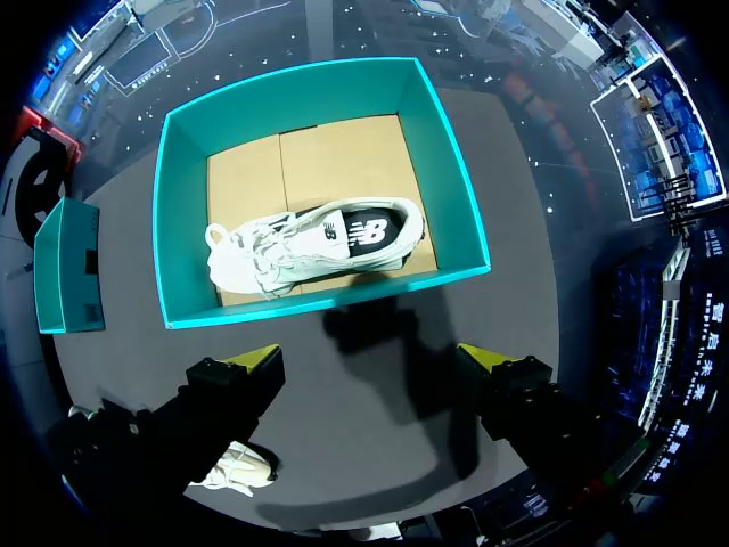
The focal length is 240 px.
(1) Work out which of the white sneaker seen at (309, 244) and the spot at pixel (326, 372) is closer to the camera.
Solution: The white sneaker seen at (309, 244)
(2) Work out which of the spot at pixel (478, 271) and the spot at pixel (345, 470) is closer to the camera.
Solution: The spot at pixel (478, 271)
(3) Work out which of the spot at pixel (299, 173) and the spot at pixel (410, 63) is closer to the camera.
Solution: The spot at pixel (410, 63)
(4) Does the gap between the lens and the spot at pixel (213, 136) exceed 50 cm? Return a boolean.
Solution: False
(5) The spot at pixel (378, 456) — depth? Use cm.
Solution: 33.8 cm
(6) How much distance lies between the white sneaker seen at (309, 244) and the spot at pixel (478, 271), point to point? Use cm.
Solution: 18.2 cm
